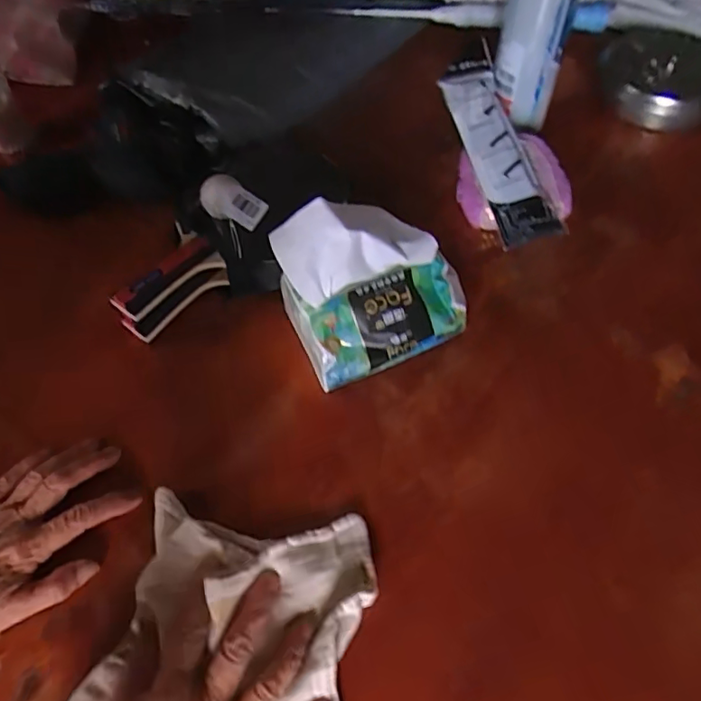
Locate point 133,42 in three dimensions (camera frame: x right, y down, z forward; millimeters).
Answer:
(-303, -430, 778)

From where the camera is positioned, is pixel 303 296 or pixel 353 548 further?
pixel 303 296

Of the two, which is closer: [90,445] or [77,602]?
[77,602]

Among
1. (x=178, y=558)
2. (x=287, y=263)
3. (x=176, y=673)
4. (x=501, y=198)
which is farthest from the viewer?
(x=501, y=198)

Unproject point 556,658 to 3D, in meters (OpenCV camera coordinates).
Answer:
(0.136, 0.205, 0.370)

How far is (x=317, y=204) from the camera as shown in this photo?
413 millimetres

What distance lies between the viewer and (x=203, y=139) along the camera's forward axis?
0.616m

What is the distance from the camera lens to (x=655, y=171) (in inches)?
23.40

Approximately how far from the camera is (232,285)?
0.518 m

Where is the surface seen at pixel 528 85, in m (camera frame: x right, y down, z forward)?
(0.184, -0.273, 0.574)

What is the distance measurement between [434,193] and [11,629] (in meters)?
0.529

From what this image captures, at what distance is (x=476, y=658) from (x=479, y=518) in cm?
9.1

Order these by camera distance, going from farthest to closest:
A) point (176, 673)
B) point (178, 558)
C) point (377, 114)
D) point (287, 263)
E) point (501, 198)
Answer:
point (377, 114), point (501, 198), point (287, 263), point (178, 558), point (176, 673)

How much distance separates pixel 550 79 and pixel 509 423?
1.205ft

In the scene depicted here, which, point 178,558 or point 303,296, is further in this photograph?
point 303,296

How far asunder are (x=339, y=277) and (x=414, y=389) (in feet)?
0.371

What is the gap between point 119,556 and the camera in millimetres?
411

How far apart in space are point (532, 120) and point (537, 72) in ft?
0.192

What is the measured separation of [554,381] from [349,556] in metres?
0.221

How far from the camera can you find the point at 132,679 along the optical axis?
35.8cm

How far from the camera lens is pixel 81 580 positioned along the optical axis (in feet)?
1.286

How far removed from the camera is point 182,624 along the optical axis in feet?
1.172

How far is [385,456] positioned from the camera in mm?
436
